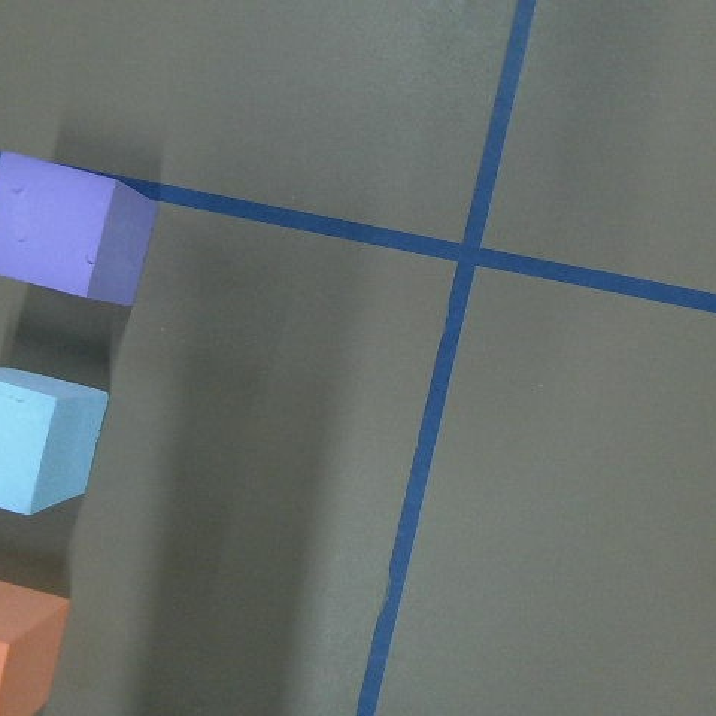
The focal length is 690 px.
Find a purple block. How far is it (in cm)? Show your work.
Pixel: (66, 230)
Edges: (51, 288), (82, 170)
Apparent size = sqrt((82 - 51)^2 + (288 - 170)^2) = 122 px
Real size ≈ 5.7 cm
Distance from the camera = focal length * real size / apparent size = 690 * 5.7 / 122 = 32.2 cm
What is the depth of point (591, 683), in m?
0.360
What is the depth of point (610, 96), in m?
0.362
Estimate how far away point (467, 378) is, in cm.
36.7
